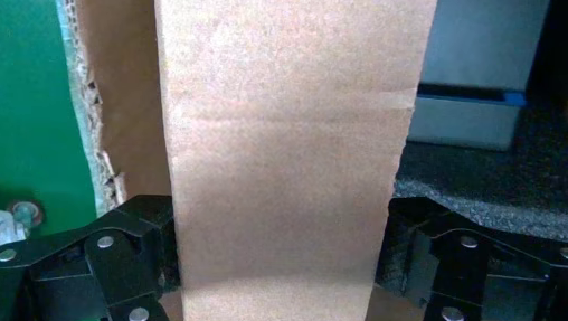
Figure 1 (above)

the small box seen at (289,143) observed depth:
11.8 centimetres
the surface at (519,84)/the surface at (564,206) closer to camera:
The surface at (564,206)
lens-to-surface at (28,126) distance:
98.9 centimetres
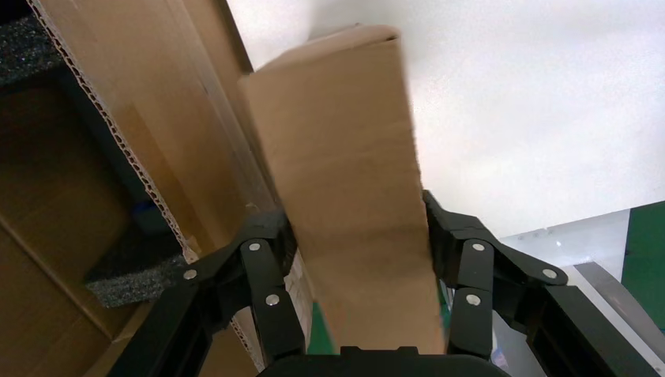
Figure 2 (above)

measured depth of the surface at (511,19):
31.2 centimetres
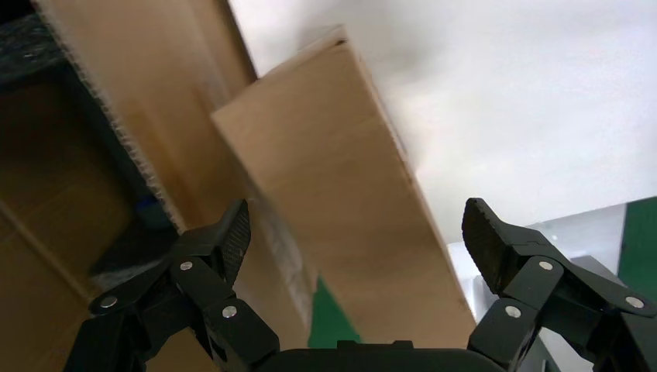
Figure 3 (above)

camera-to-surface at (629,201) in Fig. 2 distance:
41.0 centimetres
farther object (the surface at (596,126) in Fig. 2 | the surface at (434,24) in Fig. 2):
The surface at (596,126) in Fig. 2
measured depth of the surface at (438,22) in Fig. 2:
31.3 centimetres
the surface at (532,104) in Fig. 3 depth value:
34.8 centimetres
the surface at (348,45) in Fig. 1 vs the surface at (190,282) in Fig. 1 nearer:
The surface at (348,45) in Fig. 1
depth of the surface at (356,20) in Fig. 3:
31.1 centimetres
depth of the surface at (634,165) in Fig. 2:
38.7 centimetres
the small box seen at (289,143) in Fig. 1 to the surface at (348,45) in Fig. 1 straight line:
2.7 centimetres
